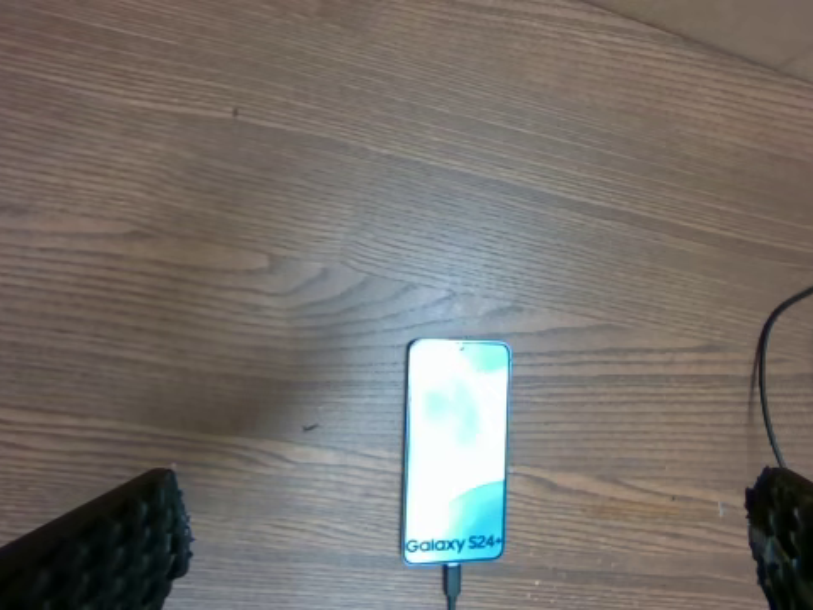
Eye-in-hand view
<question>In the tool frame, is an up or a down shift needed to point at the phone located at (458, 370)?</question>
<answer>Down.</answer>
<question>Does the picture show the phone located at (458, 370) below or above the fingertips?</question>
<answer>Above.</answer>
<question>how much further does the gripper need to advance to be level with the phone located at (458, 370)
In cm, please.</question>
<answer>26.2 centimetres.</answer>
